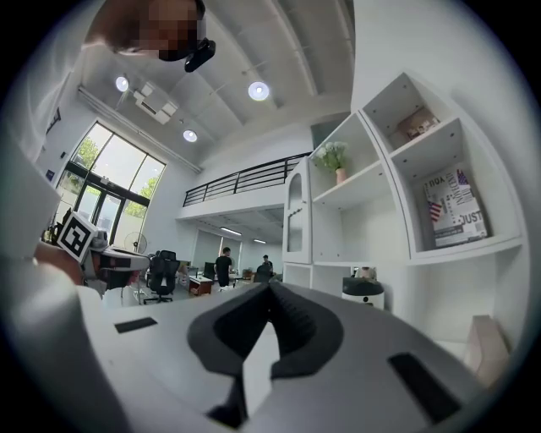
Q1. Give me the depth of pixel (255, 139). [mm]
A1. About 3708 mm.

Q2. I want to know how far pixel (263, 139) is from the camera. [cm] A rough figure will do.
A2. About 357 cm.

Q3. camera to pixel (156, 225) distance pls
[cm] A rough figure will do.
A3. About 394 cm.

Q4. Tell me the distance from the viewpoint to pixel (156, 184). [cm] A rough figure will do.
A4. About 397 cm.

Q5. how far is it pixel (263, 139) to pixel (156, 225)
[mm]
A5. About 4981 mm.

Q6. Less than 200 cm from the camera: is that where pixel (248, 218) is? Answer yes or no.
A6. No.

